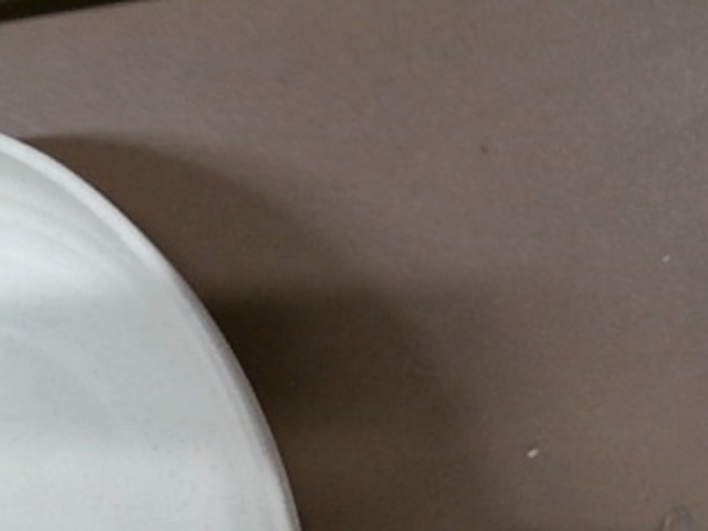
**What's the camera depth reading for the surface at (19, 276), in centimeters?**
approximately 18.8 cm

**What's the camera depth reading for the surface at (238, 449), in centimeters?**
approximately 17.8 cm

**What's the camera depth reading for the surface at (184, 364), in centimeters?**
approximately 18.0 cm

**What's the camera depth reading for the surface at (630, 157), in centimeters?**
approximately 16.6 cm

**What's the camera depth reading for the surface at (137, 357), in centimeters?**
approximately 18.3 cm

